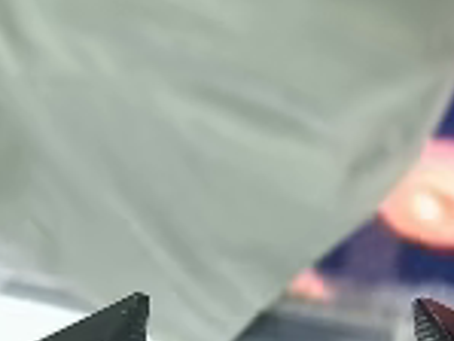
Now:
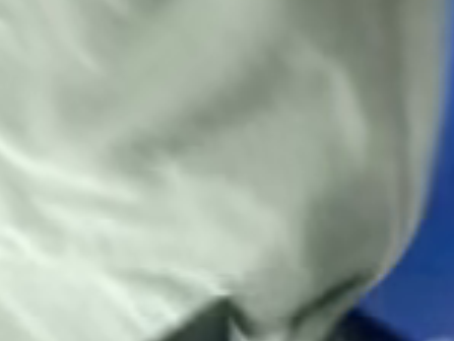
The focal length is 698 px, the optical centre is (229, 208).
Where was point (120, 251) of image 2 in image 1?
[189, 69]
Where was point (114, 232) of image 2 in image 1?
[190, 51]
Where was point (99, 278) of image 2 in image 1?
[157, 96]
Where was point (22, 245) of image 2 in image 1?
[90, 64]
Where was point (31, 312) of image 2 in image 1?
[69, 134]
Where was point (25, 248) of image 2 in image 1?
[92, 67]
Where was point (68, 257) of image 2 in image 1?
[134, 75]
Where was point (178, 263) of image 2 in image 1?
[242, 79]
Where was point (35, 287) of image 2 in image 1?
[83, 108]
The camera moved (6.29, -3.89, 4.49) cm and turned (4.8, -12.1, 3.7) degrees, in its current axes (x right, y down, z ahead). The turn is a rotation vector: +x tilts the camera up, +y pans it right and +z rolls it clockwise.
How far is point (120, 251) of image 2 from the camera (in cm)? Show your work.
In image 1: (189, 69)
Lens distortion: small
Without the rotation = (189, 69) rotated by (-4.8, 12.1, -3.7) degrees = (330, 126)
Shift in x = 330 - 120 = 210 px
Pixels from centre = 330 - 229 = 101 px
Depth = (focal length * move right - pixels from centre * move ahead) / shift = (698 * 6.29 - 101 * 4.49) / 210 = (4390.42 - 453.49) / 210 = 3936.93 / 210 = 18.7 cm
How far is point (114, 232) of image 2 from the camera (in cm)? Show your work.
In image 1: (190, 51)
Lens distortion: small
Without the rotation = (190, 51) rotated by (-4.8, 12.1, -3.7) degrees = (330, 109)
Shift in x = 330 - 114 = 216 px
Pixels from centre = 330 - 229 = 101 px
Depth = (focal length * move right - pixels from centre * move ahead) / shift = (698 * 6.29 - 101 * 4.49) / 216 = (4390.42 - 453.49) / 216 = 3936.93 / 216 = 18.2 cm
